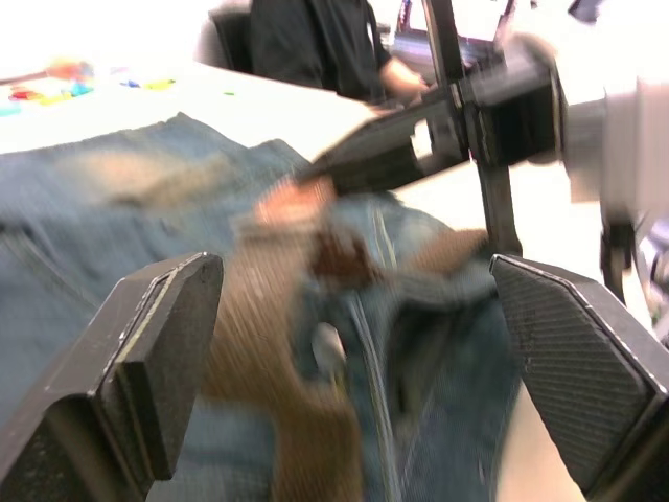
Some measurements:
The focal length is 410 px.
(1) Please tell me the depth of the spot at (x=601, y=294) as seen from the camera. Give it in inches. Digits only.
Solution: 3
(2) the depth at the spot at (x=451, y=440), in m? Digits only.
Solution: 0.19
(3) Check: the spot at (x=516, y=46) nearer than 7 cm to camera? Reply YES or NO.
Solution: NO
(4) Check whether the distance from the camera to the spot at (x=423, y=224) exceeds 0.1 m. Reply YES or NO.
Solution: YES
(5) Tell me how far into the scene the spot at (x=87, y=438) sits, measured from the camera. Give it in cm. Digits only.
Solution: 6
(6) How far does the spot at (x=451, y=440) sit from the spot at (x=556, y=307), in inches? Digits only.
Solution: 5
